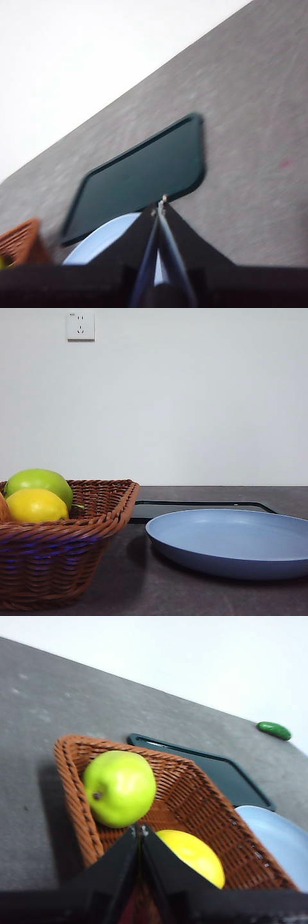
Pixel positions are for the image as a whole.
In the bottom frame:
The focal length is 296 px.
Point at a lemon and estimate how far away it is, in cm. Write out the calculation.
Position in the image: (193, 856)
Edges: (165, 830), (224, 875)
Apparent span = sqrt((224 - 165)^2 + (875 - 830)^2) = 74 px
Actual span: about 6.2 cm
Distance from the camera = focal length * actual span / apparent span = 296 * 6.2 / 74 = 24.8 cm
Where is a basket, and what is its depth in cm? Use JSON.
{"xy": [72, 787], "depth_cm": 23.7}
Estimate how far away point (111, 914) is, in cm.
7.4
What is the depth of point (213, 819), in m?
0.341
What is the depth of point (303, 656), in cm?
96.4
